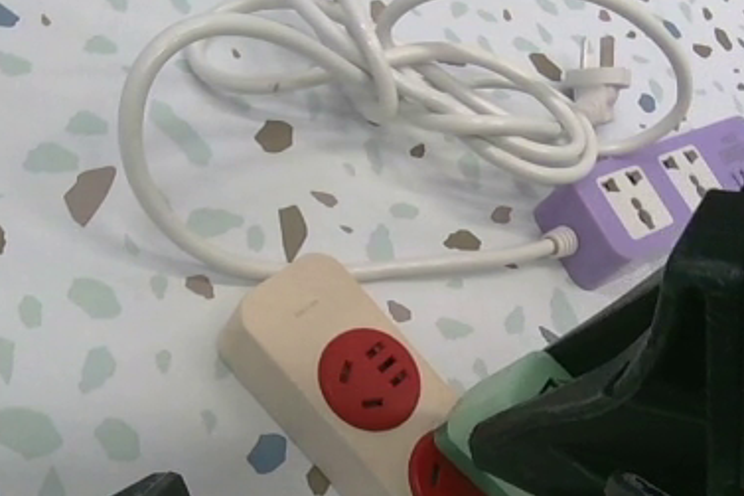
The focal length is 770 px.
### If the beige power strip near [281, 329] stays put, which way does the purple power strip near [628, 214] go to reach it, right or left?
left

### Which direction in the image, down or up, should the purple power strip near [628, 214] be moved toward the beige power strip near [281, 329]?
down

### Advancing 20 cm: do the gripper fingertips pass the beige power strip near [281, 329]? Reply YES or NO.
YES

